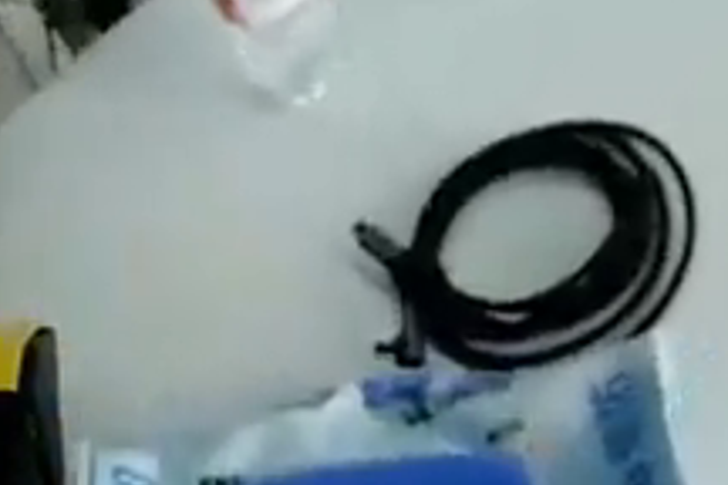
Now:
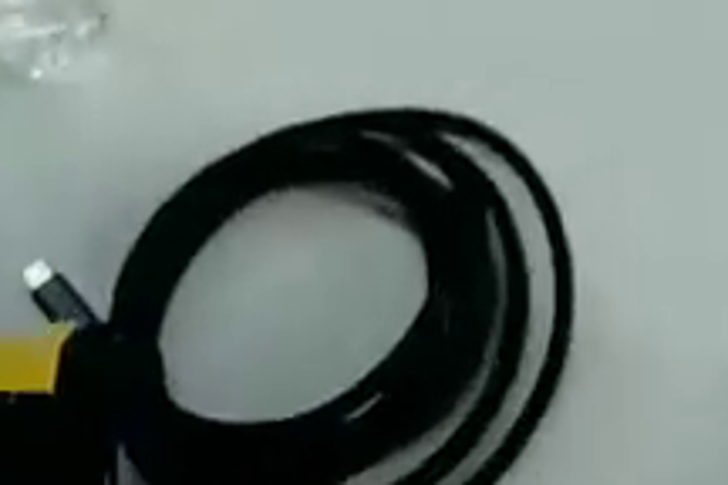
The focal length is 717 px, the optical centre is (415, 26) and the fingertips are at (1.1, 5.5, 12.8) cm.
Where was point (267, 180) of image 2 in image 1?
[508, 163]
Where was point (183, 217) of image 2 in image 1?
[455, 188]
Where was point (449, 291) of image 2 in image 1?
[628, 217]
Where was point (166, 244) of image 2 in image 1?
[445, 203]
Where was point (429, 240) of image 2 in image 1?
[614, 193]
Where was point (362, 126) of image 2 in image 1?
[569, 129]
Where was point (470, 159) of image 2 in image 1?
[634, 150]
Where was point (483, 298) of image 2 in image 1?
[647, 220]
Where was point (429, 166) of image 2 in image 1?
[615, 155]
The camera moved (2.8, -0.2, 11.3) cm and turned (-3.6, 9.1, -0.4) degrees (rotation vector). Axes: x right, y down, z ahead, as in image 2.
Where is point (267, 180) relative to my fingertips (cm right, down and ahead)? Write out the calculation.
Match in image 1: (508, 163)
Lens distortion: small
Without the rotation = (508, 163) rotated by (3.6, -9.1, 0.4) degrees = (392, 116)
Disparity in x = 392 - 267 = 125 px
Pixels from centre = 392 - 415 = -23 px
Depth = (focal length * move right - pixels from centre * move ahead) / disparity = (717 * 2.8 - (-23) * 11.3) / 125 = (2007.6 - (-259.9)) / 125 = 2267.5 / 125 = 18.1 cm
Right of the camera ~ -3.9 cm
Down from the camera ~ 4.0 cm
From the fingertips = (right, down, depth) - fingertips = (-3.9, 4.0, 18.1) - (1.1, 5.5, 12.8) = (-5.0, -1.5, 5.3) cm
If I closed now, would that point be between the fingertips? no
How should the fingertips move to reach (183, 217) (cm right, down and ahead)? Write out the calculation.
Match in image 1: (455, 188)
Lens distortion: too large to triangulate
Estimated depth ~ 17.2 cm
Right of the camera ~ -5.9 cm
Down from the camera ~ 4.9 cm
From the fingertips = (right, down, depth) - fingertips = (-5.9, 4.9, 17.2) - (1.1, 5.5, 12.8) = (-7.0, -0.6, 4.4) cm
If I closed now, would that point be between the fingertips? no
